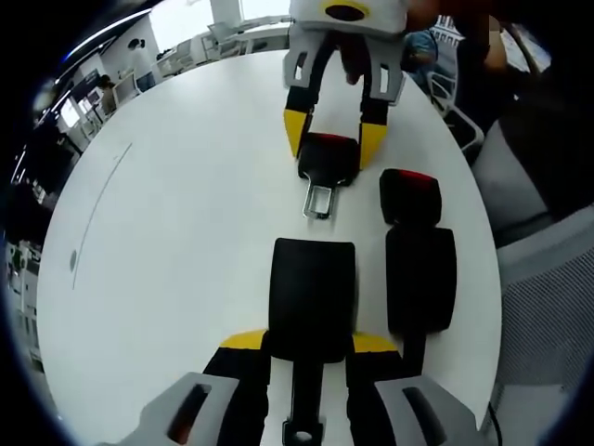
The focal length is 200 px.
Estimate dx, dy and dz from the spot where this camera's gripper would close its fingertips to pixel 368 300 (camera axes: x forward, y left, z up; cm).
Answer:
(1.8, -4.3, 1.3)

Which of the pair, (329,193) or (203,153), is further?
(203,153)

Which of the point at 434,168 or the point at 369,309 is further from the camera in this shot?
the point at 434,168

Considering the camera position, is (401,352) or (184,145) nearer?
(401,352)

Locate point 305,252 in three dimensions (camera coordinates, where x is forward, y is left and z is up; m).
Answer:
(0.116, -0.001, -0.009)

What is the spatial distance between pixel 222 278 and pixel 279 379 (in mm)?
87

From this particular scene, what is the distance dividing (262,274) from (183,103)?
360 millimetres

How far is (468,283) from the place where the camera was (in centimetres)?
13.3

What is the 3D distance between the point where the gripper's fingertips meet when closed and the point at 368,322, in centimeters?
4.5

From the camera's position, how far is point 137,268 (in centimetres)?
14.1

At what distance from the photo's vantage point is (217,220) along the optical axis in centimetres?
15.8

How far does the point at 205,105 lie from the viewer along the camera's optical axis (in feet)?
0.783

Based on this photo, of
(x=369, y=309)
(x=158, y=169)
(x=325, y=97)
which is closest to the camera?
(x=369, y=309)

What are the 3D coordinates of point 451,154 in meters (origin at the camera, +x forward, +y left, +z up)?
(0.195, -0.200, 0.113)

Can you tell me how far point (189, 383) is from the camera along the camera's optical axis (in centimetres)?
4.8

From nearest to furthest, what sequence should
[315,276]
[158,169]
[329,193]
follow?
1. [315,276]
2. [329,193]
3. [158,169]

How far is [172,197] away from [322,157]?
0.156m

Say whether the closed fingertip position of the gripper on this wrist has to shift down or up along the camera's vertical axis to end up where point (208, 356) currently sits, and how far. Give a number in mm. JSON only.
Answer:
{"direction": "down", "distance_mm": 31}

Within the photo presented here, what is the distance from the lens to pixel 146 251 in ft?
0.483

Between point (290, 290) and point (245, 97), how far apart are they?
293 millimetres

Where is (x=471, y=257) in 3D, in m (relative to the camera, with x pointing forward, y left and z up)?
(0.143, -0.166, -0.020)

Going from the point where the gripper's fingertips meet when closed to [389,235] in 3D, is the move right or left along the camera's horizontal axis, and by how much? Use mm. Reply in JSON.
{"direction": "right", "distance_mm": 57}

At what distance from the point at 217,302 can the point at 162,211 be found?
0.115m

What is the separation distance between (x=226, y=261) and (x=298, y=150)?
0.394 ft

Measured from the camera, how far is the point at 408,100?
245 mm

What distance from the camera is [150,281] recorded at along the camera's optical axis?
0.137 m

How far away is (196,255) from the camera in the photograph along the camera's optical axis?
146 mm
